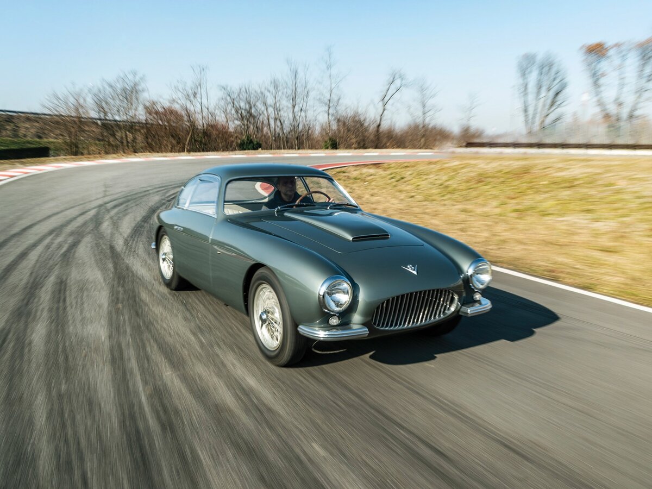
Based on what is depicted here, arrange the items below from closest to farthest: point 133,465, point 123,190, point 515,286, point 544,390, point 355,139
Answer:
point 133,465
point 544,390
point 515,286
point 123,190
point 355,139

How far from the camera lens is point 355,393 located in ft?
10.9

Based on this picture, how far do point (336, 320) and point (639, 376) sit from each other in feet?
7.15

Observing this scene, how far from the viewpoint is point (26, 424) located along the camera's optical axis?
2.92 metres

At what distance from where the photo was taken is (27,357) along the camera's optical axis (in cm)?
382

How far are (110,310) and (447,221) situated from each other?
7141 mm

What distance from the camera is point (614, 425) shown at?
296 cm

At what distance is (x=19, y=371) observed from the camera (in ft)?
11.8

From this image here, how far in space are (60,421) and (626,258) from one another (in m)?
7.14

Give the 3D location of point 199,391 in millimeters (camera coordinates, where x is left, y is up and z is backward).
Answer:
(819, -952, -3336)

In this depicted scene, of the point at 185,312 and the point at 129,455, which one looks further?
the point at 185,312

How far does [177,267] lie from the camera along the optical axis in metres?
5.36

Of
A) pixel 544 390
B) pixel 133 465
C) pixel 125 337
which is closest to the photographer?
pixel 133 465

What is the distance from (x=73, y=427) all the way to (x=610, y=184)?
36.6ft

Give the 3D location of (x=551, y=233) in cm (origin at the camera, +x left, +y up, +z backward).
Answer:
(-388, 18, -884)

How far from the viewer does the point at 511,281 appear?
608cm

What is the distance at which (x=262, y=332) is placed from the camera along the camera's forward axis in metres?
3.94

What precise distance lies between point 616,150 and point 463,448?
63.7 feet

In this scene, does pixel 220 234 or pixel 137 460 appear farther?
pixel 220 234

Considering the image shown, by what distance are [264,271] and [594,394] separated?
2385mm

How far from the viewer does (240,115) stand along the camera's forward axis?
5094 cm

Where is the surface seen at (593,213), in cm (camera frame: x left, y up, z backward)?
(-495, 58, -952)
